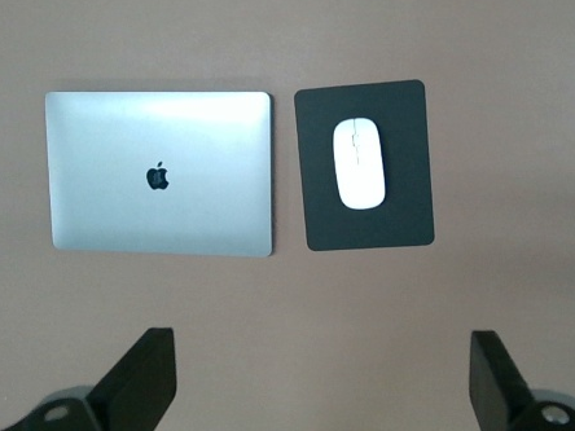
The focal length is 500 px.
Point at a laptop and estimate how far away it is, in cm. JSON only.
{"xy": [156, 171], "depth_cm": 65.3}
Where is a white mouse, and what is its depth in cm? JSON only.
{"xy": [356, 148], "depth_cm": 61.4}
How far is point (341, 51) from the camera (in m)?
0.626
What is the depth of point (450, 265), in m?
0.640
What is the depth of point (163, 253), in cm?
66.7
